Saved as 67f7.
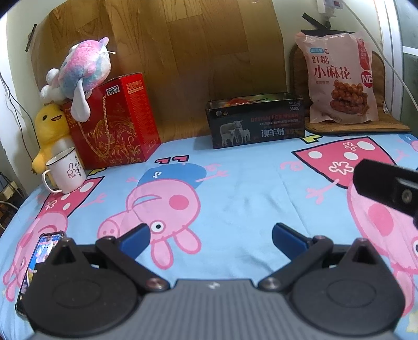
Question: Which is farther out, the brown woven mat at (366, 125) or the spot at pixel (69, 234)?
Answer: The brown woven mat at (366, 125).

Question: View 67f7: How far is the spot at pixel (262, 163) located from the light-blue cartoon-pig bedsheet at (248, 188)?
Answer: About 6.7 centimeters.

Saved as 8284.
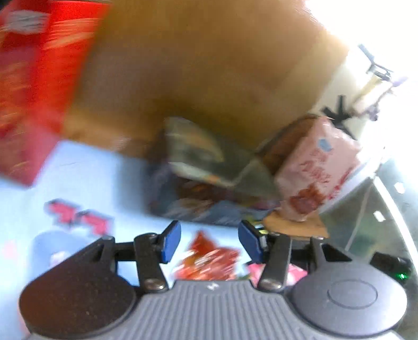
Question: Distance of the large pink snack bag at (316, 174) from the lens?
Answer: About 37.1 centimeters.

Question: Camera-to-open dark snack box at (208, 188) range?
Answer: About 22.0 centimeters.

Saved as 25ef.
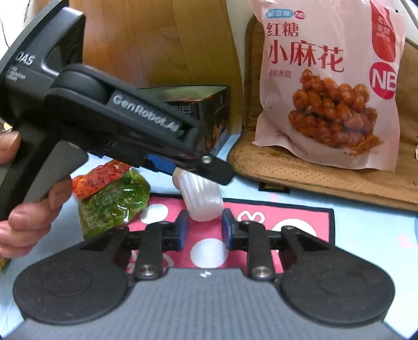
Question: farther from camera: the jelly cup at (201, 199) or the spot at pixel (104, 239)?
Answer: The jelly cup at (201, 199).

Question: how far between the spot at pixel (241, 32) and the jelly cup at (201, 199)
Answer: About 26.4 centimeters.

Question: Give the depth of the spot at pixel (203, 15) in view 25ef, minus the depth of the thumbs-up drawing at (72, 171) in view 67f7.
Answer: -12.4 centimeters.

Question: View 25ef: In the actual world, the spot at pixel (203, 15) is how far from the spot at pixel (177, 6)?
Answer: About 4.8 centimeters.

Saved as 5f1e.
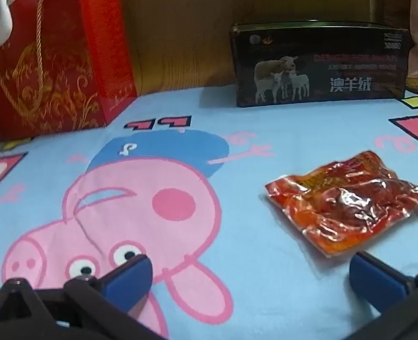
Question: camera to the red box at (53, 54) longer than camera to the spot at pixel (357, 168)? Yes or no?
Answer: Yes.

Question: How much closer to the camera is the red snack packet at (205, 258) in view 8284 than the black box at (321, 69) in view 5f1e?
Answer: 7.5 centimeters.

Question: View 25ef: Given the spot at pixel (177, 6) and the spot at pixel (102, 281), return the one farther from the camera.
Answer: The spot at pixel (177, 6).

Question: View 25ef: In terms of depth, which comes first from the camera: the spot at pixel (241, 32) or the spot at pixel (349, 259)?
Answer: The spot at pixel (349, 259).

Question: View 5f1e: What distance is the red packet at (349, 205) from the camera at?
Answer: About 16.4 centimeters.

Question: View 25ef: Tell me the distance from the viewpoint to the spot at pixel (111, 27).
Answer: About 28.8 centimeters.

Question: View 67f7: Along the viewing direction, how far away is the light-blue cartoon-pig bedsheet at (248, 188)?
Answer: About 26.5 centimeters.

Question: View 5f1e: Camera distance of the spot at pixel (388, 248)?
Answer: About 14.1 centimeters.

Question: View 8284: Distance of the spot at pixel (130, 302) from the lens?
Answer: About 4.8 centimeters.

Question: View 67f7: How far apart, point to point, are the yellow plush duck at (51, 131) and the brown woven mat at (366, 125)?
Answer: About 76.3 centimeters.

